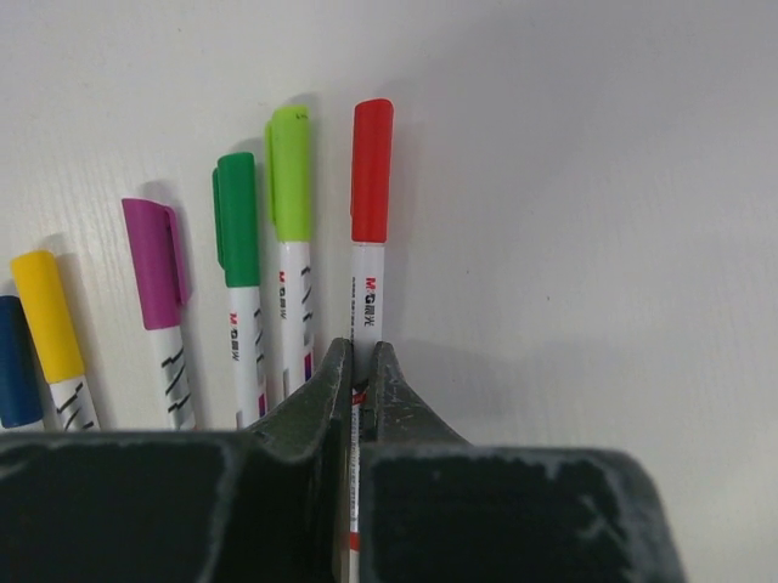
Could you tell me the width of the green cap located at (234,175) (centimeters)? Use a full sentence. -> The estimated width of the green cap located at (234,175) is 1.3 cm.
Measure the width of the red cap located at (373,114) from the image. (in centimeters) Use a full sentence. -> The red cap located at (373,114) is approximately 1.1 cm in width.
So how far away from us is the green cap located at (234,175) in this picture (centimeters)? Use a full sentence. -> Relative to the camera, the green cap located at (234,175) sits at a depth of 14.6 cm.
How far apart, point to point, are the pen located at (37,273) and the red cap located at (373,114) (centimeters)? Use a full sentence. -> distance from the pen located at (37,273) to the red cap located at (373,114) is roughly 11.7 cm
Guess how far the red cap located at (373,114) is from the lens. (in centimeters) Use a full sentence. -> The red cap located at (373,114) appears at a camera distance of 14.1 cm.
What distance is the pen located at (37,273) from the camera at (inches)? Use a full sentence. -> In camera coordinates, the pen located at (37,273) has a depth of 5.9 in.
